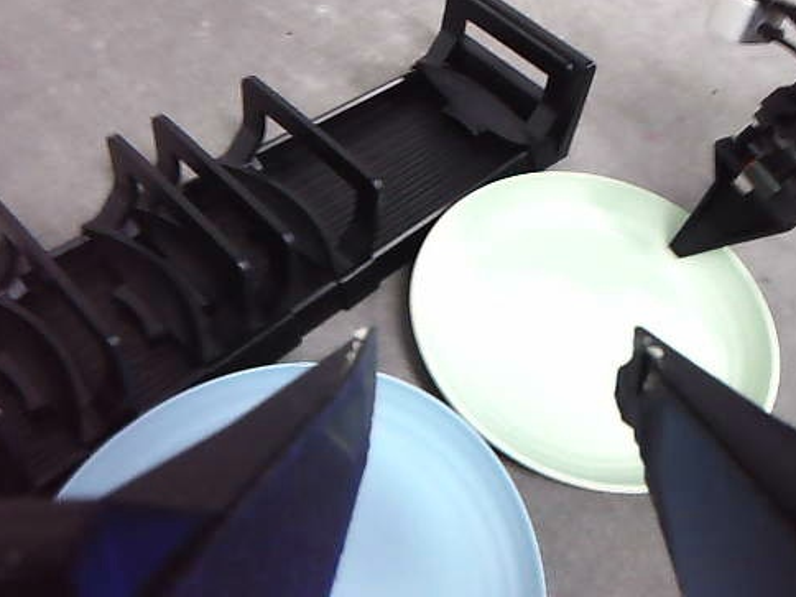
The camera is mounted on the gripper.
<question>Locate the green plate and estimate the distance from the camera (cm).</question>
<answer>(589, 300), 43 cm</answer>
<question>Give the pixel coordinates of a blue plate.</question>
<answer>(410, 500)</answer>
